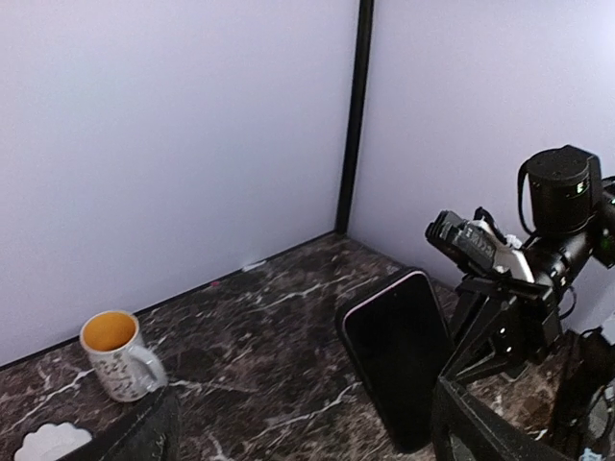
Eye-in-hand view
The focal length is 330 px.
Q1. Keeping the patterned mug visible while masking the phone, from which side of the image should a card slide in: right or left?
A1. right

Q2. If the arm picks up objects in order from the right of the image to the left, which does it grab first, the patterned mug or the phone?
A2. the phone

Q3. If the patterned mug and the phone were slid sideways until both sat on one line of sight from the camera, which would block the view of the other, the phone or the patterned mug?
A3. the phone

